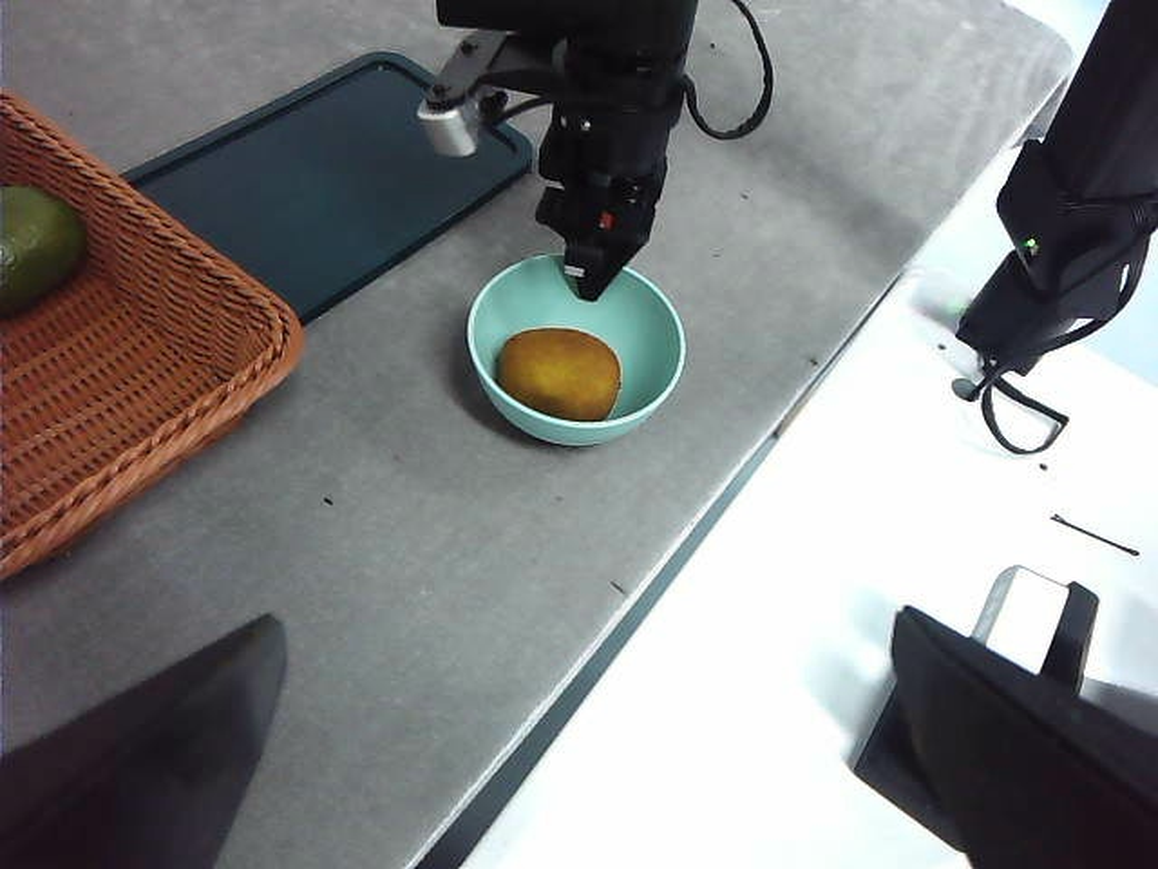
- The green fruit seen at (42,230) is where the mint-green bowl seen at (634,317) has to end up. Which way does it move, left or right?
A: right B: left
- B: left
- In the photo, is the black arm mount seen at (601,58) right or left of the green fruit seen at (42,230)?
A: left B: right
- B: right
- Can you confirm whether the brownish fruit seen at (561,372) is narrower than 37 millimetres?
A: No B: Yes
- A: No
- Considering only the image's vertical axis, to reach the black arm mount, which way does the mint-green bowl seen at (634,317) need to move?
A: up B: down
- A: up
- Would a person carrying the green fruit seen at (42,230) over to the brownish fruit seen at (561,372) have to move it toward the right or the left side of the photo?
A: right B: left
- A: right
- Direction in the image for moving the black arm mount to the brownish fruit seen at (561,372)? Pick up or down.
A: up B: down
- B: down
